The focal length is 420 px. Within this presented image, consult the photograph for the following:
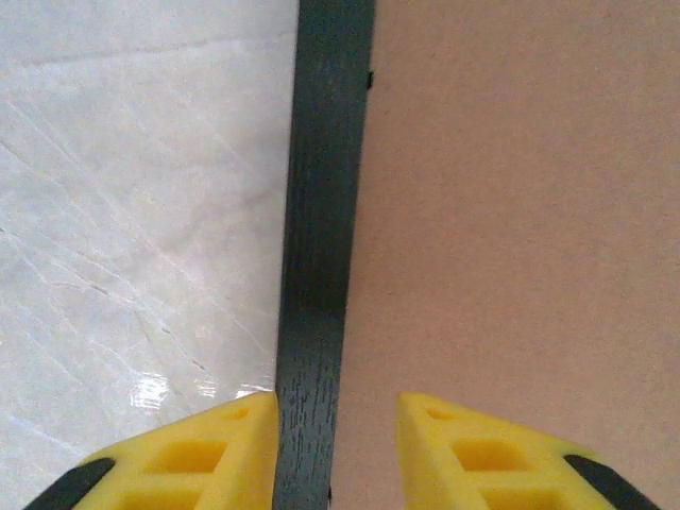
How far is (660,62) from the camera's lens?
13.3 centimetres

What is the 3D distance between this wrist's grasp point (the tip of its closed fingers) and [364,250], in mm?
55

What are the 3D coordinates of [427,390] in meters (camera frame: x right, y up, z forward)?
(0.033, -0.047, 0.146)

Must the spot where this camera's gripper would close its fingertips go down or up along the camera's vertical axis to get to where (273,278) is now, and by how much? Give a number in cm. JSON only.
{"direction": "up", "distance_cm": 2.8}

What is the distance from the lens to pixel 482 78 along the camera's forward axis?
127 millimetres

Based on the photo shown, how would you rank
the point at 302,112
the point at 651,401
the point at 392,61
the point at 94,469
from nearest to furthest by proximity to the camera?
the point at 94,469 < the point at 302,112 < the point at 392,61 < the point at 651,401

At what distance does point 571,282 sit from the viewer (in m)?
0.147

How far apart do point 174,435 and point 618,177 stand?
0.505ft

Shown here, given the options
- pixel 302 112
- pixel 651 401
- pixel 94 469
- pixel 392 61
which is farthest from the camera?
pixel 651 401

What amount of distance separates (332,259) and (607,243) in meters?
0.104

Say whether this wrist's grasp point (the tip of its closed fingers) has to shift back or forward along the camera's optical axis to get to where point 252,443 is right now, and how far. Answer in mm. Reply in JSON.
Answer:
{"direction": "back", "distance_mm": 25}

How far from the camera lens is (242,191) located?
0.128 metres

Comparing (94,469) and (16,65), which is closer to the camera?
(94,469)

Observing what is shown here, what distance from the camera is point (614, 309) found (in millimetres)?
153

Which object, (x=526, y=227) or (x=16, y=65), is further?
(x=526, y=227)

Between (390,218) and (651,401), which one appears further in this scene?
(651,401)

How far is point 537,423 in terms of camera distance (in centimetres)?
15.8

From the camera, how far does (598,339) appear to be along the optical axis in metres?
0.154

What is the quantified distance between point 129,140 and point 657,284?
18.8 centimetres

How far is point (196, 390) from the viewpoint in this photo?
0.462 feet

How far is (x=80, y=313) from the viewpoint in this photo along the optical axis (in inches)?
5.13

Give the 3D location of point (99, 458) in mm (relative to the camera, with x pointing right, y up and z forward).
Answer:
(-36, -31, 63)

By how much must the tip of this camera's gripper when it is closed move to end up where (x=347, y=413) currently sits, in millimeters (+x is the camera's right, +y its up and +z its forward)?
(4, -19, 52)

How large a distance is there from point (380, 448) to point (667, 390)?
0.385ft

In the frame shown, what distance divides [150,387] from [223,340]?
3.0 centimetres

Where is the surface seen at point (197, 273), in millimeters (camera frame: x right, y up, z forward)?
(-43, -5, 132)
